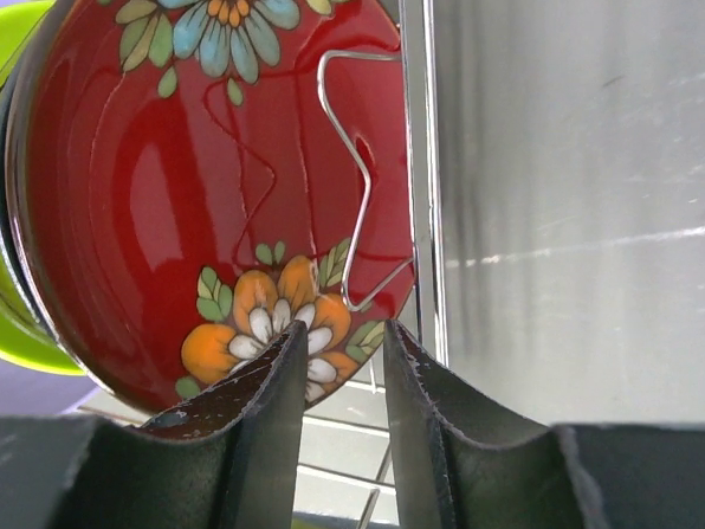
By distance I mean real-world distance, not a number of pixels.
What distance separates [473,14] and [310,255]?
121mm

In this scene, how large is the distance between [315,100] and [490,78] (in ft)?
0.274

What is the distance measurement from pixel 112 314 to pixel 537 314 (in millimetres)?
183

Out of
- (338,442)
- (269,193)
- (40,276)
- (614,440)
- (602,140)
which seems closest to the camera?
(614,440)

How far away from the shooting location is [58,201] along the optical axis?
12.0 cm

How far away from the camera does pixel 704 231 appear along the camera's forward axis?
18.4 cm

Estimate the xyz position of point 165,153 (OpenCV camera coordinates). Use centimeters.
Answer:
(-5.6, -3.3, 13.7)

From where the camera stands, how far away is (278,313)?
172 mm

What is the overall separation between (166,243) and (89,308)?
2.8cm

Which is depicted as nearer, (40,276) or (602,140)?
(40,276)

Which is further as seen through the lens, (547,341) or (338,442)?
(338,442)

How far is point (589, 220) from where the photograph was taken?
0.201 m

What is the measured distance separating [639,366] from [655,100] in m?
0.118

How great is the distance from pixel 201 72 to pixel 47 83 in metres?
0.041

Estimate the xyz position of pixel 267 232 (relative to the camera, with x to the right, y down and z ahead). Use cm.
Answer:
(-3.0, -1.1, 16.4)

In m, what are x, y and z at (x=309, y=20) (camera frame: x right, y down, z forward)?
(-0.014, -0.081, 0.154)

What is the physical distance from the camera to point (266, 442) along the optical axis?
7.7cm

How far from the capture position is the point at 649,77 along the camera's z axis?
0.175 meters

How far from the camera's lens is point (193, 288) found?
149 mm

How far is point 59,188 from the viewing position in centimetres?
12.0

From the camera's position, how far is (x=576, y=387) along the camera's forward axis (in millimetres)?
229

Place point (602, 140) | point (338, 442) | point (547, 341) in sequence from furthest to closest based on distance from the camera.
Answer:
point (338, 442) > point (547, 341) > point (602, 140)

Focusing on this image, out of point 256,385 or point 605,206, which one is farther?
point 605,206
